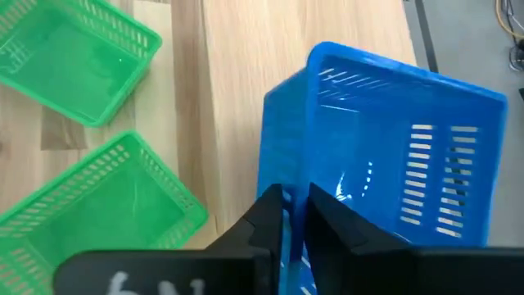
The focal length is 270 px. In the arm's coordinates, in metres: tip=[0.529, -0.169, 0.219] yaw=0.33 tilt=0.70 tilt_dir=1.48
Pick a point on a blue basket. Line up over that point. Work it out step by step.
Blue basket: at (382, 130)
Spot straight below the gripper: (211, 212)
Gap right in the picture ≈ 0.097 m
Gap up in the picture ≈ 0.054 m
Picture right, in the arm's axes = (cos(yaw), sin(yaw)) = (cos(0.33), sin(0.33)) = (0.946, 0.324)
Picture up, in the arm's axes = (-sin(yaw), cos(yaw)) = (-0.324, 0.946)
Move = gap right · picture right + gap up · picture up = 0.097 · (0.946, 0.324) + 0.054 · (-0.324, 0.946) = (0.074, 0.083) m
New position = tip + move = (0.529, -0.169) + (0.074, 0.083) = (0.603, -0.086) m
Distance to move = √(0.074² + 0.083²) = 0.111 m
Lined up already (within 0.02 m)? 0.111 ≥ 0.02, so no
